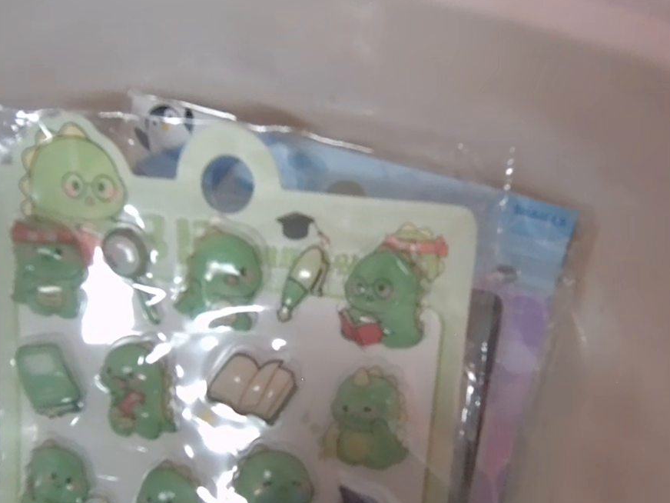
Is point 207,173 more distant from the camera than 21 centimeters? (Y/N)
N
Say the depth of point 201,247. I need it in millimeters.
Approximately 106 millimeters
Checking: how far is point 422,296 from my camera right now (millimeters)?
Approximately 108 millimeters
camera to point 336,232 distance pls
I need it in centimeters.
Approximately 10.7 centimeters
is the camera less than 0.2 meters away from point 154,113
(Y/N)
Y
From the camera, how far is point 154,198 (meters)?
Approximately 0.107 meters
